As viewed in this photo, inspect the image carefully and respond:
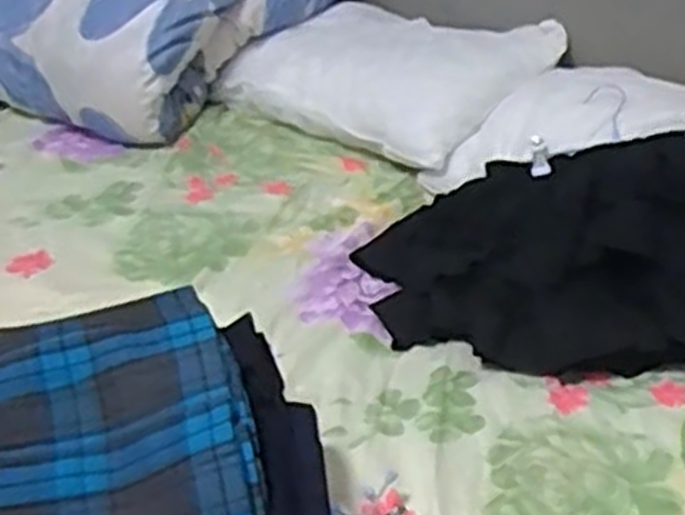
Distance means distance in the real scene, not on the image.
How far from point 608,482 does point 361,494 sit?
0.206 metres

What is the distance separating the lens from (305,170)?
4.087ft

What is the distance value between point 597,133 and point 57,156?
0.711 meters

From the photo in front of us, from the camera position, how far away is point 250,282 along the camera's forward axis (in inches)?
41.67

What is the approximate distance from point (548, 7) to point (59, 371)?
2.646 ft

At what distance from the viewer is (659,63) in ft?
3.825

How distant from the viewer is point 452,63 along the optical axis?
1251 mm

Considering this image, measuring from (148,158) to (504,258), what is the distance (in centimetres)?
55.6

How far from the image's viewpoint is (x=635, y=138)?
1.058 meters

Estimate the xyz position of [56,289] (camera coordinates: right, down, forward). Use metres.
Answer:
(-0.305, 0.035, 1.094)

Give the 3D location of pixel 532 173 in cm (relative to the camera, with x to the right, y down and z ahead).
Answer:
(21.9, -9.6, 108.4)

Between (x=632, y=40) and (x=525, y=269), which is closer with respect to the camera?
(x=525, y=269)

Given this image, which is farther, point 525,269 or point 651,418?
point 525,269

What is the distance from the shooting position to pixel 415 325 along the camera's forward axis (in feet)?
3.135

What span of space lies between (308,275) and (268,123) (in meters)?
0.354

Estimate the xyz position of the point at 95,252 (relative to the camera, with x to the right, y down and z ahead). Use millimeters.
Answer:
(-277, -5, 1145)

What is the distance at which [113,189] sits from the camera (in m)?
1.247

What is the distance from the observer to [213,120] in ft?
4.579

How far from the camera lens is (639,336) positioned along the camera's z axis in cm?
87.8

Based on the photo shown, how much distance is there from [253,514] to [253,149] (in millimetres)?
729

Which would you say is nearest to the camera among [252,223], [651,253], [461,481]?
[461,481]

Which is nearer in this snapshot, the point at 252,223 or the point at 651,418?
the point at 651,418

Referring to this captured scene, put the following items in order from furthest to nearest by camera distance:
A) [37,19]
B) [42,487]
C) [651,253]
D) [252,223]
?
[37,19]
[252,223]
[651,253]
[42,487]
